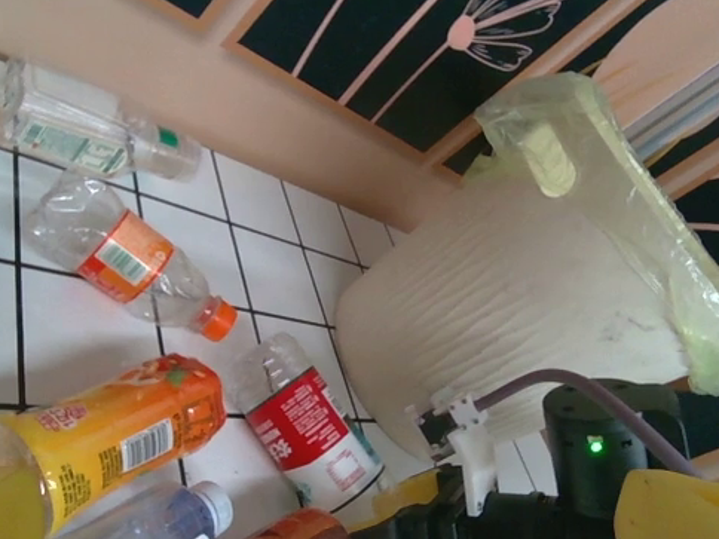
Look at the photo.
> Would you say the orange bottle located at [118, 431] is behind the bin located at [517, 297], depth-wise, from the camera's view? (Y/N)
N
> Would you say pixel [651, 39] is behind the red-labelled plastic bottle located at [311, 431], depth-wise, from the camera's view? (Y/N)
Y
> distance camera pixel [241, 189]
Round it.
61cm
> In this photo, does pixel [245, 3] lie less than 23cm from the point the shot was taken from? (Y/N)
N
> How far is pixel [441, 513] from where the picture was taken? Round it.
36cm
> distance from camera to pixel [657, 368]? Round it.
46cm
